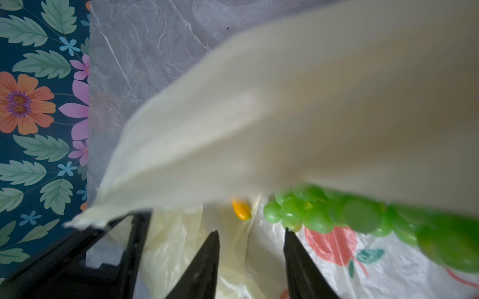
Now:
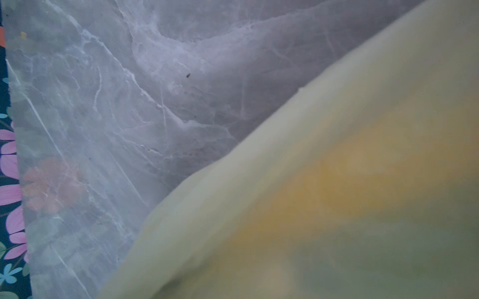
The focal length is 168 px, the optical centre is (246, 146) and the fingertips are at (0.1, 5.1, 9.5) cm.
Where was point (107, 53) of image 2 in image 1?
[173, 8]
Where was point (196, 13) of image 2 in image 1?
out of view
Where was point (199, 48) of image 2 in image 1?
[238, 11]
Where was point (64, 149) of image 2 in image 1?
[129, 75]
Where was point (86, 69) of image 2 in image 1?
[155, 18]
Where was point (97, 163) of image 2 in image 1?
[153, 85]
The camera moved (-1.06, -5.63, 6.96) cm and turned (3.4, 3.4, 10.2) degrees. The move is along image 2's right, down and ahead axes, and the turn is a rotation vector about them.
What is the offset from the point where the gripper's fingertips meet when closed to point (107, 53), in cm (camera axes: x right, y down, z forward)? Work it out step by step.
Match in image 1: (173, 8)
Lens distortion: small
Corrected for the turn = (173, 8) rotated by (-3.4, -3.4, -10.2) degrees = (142, 35)
Shift in x = 142 − 107 = 35 px
Pixels from centre = 142 − 246 = -104 px
Depth = (focal length × move right − pixels from centre × move ahead) ÷ shift = (168 × (-1.06) − (-104) × 6.96) ÷ 35 = (-178.08 − (-723.84)) ÷ 35 = 545.76 ÷ 35 = 15.6 cm
Right of the camera ≈ -13.0 cm
Down from the camera ≈ -8.0 cm
From the fingertips = (right, down, depth) − fingertips = (-13.0, -8.0, 15.6) − (0.1, 5.1, 9.5) = (-13.1, -13.1, 6.1) cm
If I closed now, would that point be between the fingertips? no
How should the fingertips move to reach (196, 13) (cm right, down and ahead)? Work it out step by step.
Match in image 1: out of view, so can't triangulate
Depth by eye ≈ 11.3 cm
Right of the camera ≈ -3.4 cm
Down from the camera ≈ -8.3 cm
From the fingertips = (right, down, depth) − fingertips = (-3.4, -8.3, 11.3) − (0.1, 5.1, 9.5) = (-3.5, -13.4, 1.8) cm
If I closed now, would that point be between the fingertips? no
